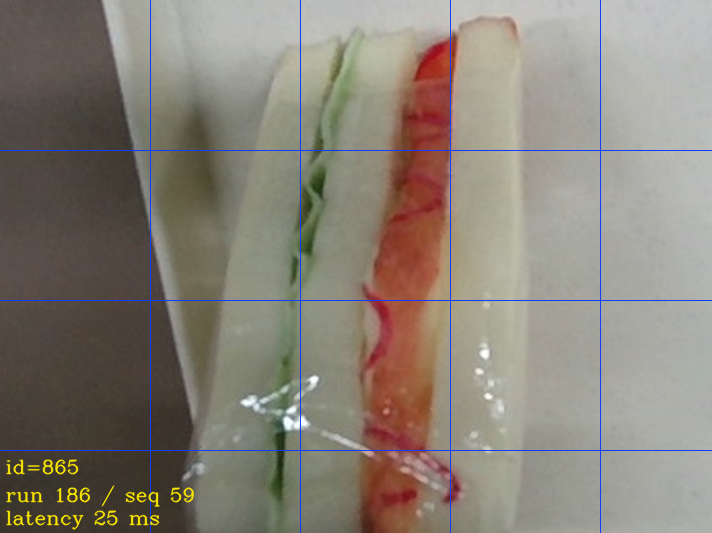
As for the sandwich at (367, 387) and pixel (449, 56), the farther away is pixel (449, 56).
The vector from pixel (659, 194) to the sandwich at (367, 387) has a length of 9.0 centimeters.
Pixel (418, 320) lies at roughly 12.3 centimeters from the camera.
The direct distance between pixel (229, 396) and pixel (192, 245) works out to 7.5 centimeters.
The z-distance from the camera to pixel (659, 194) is 17.0 centimeters.
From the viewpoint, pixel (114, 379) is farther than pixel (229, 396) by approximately 8.9 centimeters.
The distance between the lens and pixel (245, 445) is 11.8 centimeters.
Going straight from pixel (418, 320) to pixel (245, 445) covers 3.1 centimeters.
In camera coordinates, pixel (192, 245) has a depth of 19.1 centimeters.
